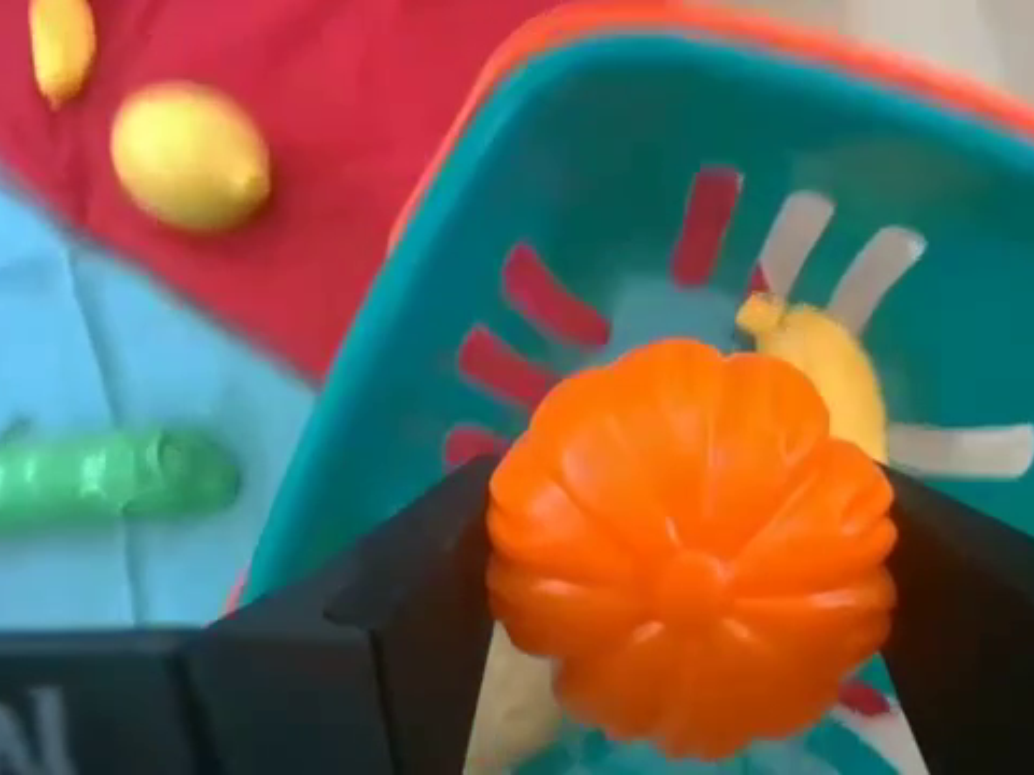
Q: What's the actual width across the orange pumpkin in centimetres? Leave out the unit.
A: 4.5
